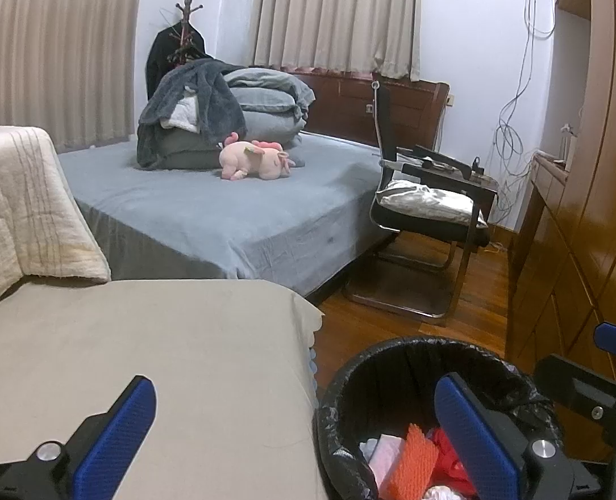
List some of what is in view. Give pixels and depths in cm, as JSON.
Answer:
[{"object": "pink plush toy", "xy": [256, 163], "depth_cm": 139.8}, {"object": "beige-covered table", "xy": [136, 356], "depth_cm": 42.4}, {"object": "black-lined trash bin", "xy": [341, 402], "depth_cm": 39.3}, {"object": "grey cover", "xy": [227, 209], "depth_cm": 104.5}, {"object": "black chair", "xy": [429, 225], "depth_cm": 128.4}]

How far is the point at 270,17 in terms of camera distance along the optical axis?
2.552m

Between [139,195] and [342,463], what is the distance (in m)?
1.106

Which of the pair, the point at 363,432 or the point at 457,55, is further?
the point at 457,55

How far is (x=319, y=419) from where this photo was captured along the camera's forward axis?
366mm

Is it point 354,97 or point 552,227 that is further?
point 354,97

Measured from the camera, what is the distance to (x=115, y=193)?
1.138m

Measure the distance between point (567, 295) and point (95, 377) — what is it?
1.081 m

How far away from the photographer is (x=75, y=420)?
1.019ft

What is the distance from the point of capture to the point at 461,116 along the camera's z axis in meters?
2.219

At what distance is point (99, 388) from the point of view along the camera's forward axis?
36.2cm

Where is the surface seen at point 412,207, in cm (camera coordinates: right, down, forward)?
(40.0, -16.7, 129.3)

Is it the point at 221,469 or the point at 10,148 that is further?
the point at 10,148

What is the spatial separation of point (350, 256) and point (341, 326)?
0.311m

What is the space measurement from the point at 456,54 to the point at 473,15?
1.202ft

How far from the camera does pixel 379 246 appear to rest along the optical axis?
1.923 meters

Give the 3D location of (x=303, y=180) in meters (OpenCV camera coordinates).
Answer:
(-0.017, -0.299, 1.473)

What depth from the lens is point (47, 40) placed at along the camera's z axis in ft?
5.109
